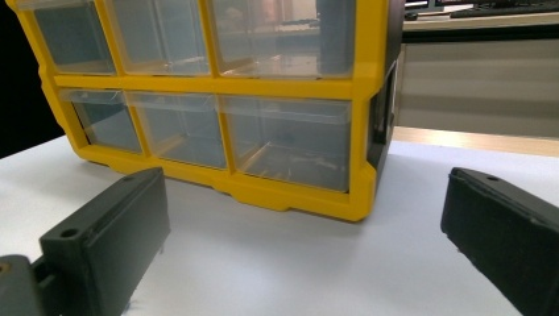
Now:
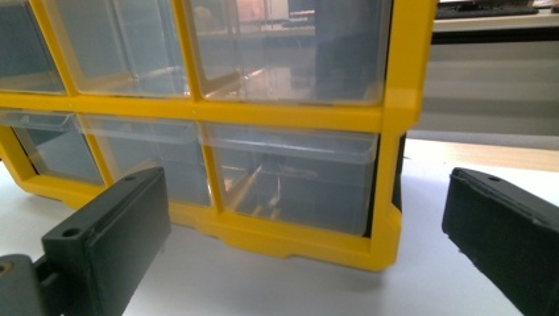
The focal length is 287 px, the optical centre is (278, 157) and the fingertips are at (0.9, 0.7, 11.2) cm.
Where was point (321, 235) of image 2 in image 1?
[312, 191]
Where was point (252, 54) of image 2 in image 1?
[266, 46]
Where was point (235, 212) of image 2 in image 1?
[245, 173]
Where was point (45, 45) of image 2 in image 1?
[103, 36]
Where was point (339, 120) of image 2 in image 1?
[322, 90]
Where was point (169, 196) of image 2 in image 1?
[193, 161]
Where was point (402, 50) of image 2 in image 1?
[365, 31]
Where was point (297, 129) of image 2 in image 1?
[292, 99]
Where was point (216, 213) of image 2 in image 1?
[229, 173]
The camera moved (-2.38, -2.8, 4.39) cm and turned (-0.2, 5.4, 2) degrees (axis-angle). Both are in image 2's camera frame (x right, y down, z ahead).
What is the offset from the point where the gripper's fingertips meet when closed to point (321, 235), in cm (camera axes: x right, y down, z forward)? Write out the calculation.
Same point in image 1: (312, 191)
Lens distortion: small
With the camera's turn undone = (312, 191) rotated by (0.2, -5.4, -2) degrees = (286, 189)
Shift in y = 189 - 235 = -46 px
Pixels from centre = 189 - 157 = 32 px
Depth = (focal length × move down - pixels from centre × move ahead) / shift = (287 × (-2.8) - 32 × 4.39) / (-46) = (-803.6 - 140.48) / (-46) = -944.08 / (-46) = 20.5 cm
Right of the camera = (x - centre x) × depth / focal length = (321 - 278) × 20.5 / 287 = 3.1 cm
Down from the camera = (y - centre y) × depth / focal length = (235 - 157) × 20.5 / 287 = 5.6 cm
Offset = (right, down, depth) - fingertips = (3.1, 5.6, 20.5) - (0.9, 0.7, 11.2) = (2.2, 4.9, 9.3) cm
Would the fingertips close on that exact spot? no
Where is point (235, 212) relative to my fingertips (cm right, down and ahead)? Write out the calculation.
Same point in image 1: (245, 173)
Lens distortion: small
With the camera's turn undone = (245, 173) rotated by (0.2, -5.4, -2) degrees = (218, 174)
Shift in y = 174 - 212 = -38 px
Pixels from centre = 174 - 157 = 17 px
Depth = (focal length × move down - pixels from centre × move ahead) / shift = (287 × (-2.8) - 17 × 4.39) / (-38) = (-803.6 - 74.63) / (-38) = -878.23 / (-38) = 23.1 cm
Right of the camera = (x - centre x) × depth / focal length = (235 - 278) × 23.1 / 287 = -3.5 cm
Down from the camera = (y - centre y) × depth / focal length = (212 - 157) × 23.1 / 287 = 4.4 cm
Offset = (right, down, depth) - fingertips = (-3.5, 4.4, 23.1) - (0.9, 0.7, 11.2) = (-4.4, 3.7, 11.9) cm
Would the fingertips close on that exact spot? no
